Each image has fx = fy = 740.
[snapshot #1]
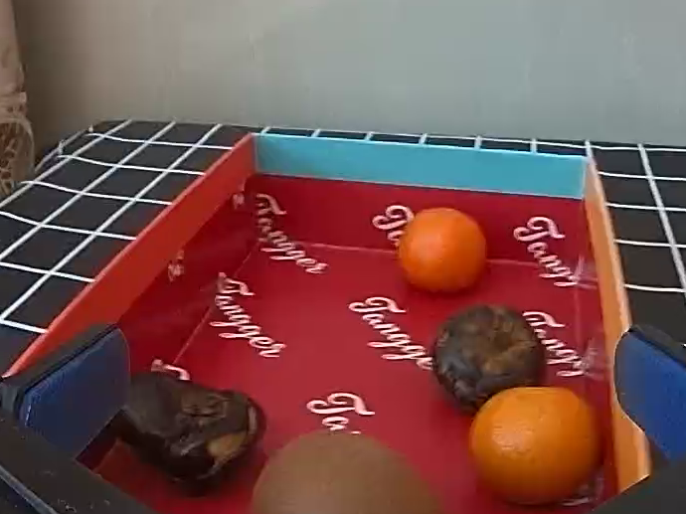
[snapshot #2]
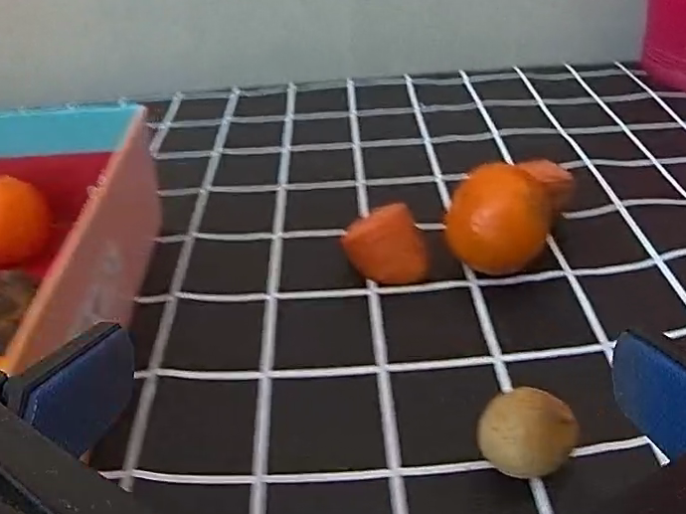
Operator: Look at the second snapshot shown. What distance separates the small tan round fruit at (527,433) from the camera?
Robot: 6.8 inches
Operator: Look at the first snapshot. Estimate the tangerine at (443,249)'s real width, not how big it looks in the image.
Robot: 1.5 inches
